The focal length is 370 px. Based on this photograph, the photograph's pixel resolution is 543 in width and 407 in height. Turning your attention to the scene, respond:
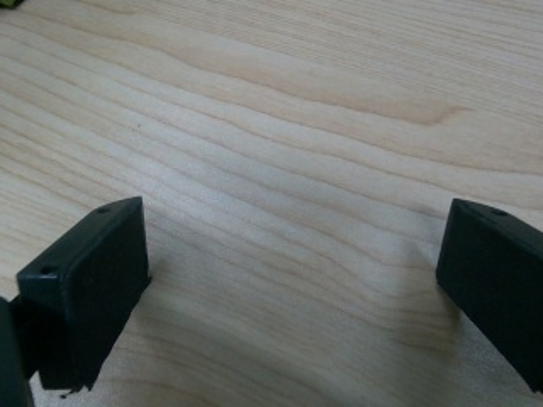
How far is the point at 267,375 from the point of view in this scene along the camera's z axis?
0.089 metres

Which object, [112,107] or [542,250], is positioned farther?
[112,107]

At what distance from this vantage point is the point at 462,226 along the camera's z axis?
8.3cm

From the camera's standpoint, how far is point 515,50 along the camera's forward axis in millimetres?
146

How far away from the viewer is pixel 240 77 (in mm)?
135

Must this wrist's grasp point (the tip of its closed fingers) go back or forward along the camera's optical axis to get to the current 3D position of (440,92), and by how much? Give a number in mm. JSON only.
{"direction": "forward", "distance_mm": 22}

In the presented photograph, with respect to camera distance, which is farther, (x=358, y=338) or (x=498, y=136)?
(x=498, y=136)

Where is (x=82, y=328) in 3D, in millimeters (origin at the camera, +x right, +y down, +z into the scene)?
(-33, 21, 62)

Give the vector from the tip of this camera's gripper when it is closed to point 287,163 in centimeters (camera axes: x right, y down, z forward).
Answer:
(0.1, -1.9, 0.5)

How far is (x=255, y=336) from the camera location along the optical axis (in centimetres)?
9.3

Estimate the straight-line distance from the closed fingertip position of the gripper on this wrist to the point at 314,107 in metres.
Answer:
0.045

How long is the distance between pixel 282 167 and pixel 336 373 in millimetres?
61

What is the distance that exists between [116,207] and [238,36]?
97 millimetres

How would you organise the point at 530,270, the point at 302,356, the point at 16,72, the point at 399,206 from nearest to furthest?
the point at 530,270, the point at 302,356, the point at 399,206, the point at 16,72

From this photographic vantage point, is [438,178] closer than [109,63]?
Yes

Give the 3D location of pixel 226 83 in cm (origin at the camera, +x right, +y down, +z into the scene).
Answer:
(-1.7, -4.4, 13.4)

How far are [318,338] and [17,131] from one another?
0.118m

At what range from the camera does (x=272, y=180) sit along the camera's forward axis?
0.115 m

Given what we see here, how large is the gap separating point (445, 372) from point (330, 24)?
0.130 meters

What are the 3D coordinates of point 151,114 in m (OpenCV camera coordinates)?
(-0.042, -0.031, 0.126)

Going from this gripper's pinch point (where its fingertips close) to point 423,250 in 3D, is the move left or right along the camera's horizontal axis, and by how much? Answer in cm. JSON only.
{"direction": "right", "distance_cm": 3.9}

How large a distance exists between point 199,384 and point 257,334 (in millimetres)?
18

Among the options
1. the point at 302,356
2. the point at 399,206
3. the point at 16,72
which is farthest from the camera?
the point at 16,72

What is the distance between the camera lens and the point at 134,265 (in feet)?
0.270

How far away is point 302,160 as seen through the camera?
0.390 feet

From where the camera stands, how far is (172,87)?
13.2cm
